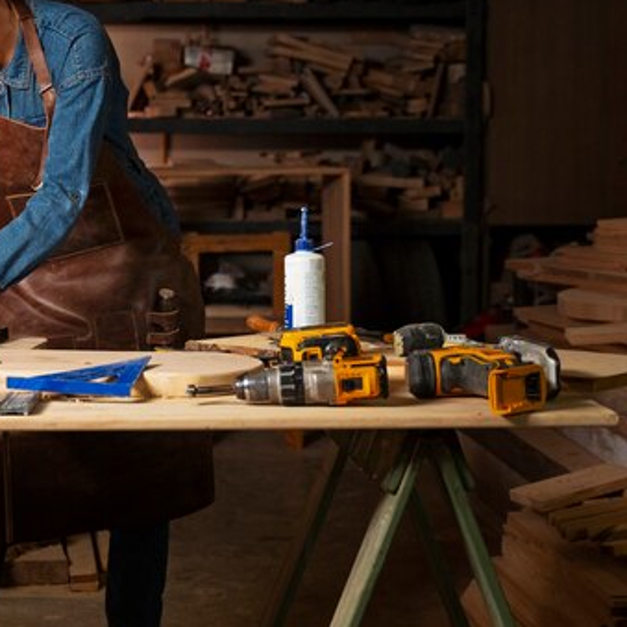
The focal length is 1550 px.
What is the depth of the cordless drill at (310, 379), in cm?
267.8
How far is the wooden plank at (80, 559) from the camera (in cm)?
484.4
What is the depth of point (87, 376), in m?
2.771
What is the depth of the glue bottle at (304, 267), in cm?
318.0
